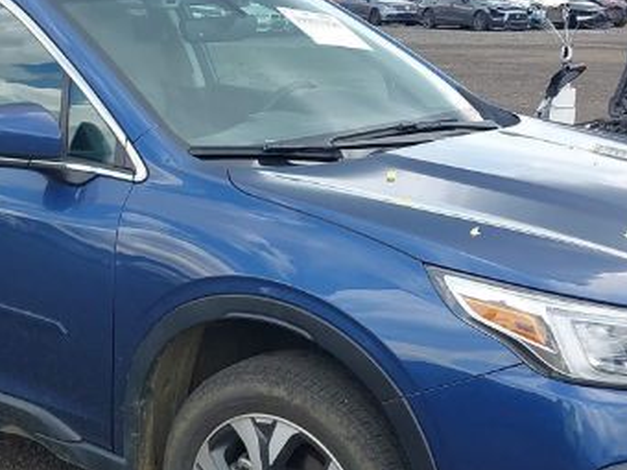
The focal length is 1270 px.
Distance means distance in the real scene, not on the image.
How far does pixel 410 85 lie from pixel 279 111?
0.74 metres

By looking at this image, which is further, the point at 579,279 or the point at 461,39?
the point at 461,39

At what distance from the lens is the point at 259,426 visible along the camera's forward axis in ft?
10.8

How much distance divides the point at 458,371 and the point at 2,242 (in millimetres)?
1487

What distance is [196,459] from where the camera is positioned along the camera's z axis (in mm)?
3417

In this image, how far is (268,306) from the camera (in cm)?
319

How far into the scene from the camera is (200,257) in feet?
10.8

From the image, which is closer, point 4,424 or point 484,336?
point 484,336

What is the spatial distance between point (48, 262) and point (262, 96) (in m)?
0.87

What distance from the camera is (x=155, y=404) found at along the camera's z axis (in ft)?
11.6

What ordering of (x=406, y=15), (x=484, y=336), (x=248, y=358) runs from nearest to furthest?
(x=484, y=336) → (x=248, y=358) → (x=406, y=15)

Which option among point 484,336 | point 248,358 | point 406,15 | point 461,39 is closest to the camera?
point 484,336

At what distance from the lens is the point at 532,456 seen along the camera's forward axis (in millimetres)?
2850

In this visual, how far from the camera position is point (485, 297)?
2956 mm

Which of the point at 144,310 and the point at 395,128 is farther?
the point at 395,128

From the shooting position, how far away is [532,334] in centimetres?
290

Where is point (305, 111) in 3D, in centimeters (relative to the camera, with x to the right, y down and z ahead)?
(-3, -38, 398)

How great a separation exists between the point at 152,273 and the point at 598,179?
130 cm

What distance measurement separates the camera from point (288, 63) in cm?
421

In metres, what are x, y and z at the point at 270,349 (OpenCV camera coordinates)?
(-0.12, 0.32, 3.50)

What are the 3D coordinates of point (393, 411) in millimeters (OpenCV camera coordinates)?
(190, 420, 3013)

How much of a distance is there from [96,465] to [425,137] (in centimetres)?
143

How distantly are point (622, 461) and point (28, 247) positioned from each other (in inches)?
69.7
